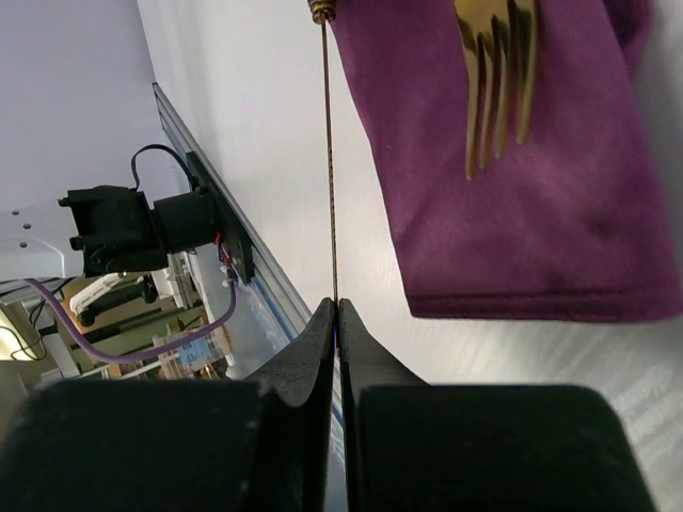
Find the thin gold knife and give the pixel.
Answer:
[329, 161]

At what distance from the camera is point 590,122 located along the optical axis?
84 mm

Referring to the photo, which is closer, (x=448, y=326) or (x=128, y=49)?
(x=448, y=326)

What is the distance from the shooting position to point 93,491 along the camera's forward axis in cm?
2.8

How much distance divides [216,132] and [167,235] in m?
0.122

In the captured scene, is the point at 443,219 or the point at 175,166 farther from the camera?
the point at 175,166

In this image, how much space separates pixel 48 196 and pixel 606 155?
0.804 m

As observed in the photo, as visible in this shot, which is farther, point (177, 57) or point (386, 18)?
point (177, 57)

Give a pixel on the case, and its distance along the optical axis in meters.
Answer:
(512, 236), 0.108 meters

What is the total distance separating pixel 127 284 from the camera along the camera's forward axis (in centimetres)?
142.1

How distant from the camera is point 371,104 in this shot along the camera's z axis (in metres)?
0.140

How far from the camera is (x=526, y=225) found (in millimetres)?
105

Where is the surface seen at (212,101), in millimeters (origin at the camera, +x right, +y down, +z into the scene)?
(-117, -138, 372)

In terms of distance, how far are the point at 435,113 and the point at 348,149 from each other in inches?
3.00

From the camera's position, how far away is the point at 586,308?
9.3cm

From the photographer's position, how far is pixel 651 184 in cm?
7.7

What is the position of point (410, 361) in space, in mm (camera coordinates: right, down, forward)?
(33, 51, 202)

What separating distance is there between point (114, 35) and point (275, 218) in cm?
48.6

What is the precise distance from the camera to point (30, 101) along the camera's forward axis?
58.9 cm
